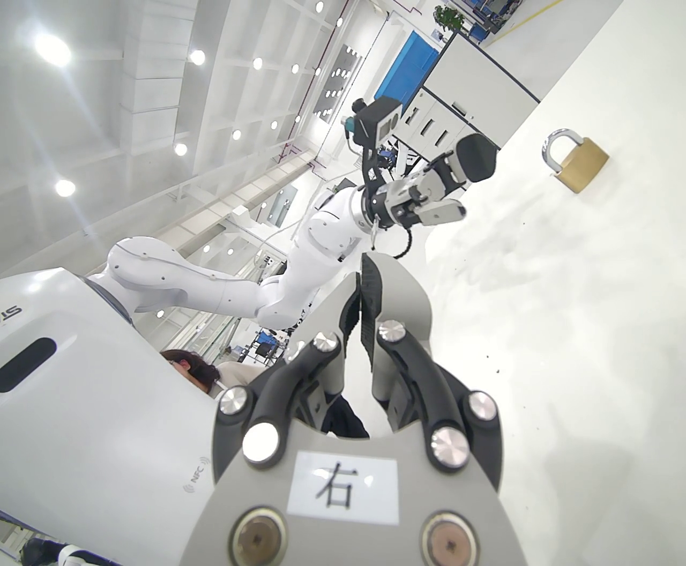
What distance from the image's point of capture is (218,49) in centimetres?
336.6

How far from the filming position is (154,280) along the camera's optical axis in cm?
45.5

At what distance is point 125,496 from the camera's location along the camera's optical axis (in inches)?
9.49

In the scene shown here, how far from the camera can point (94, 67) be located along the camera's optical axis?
2.34 meters

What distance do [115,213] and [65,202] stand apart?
0.66m

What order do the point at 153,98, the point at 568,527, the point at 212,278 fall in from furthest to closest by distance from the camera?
the point at 153,98 > the point at 212,278 > the point at 568,527

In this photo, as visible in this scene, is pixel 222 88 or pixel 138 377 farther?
pixel 222 88

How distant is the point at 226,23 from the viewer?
3218mm

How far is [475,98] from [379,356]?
6.721ft

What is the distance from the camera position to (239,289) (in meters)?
0.56

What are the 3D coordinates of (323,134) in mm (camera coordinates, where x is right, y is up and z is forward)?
(-403, 3059, 5787)

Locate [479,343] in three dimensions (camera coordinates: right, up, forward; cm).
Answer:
(15.2, -8.1, 27.9)

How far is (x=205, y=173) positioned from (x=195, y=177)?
8.63 inches

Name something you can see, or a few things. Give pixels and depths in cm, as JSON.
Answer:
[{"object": "brass padlock", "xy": [579, 162], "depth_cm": 24.4}]

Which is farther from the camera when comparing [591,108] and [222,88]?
[222,88]

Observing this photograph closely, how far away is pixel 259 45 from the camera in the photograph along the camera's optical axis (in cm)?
393.5

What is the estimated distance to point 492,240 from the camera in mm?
359

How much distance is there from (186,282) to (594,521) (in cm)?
59.9
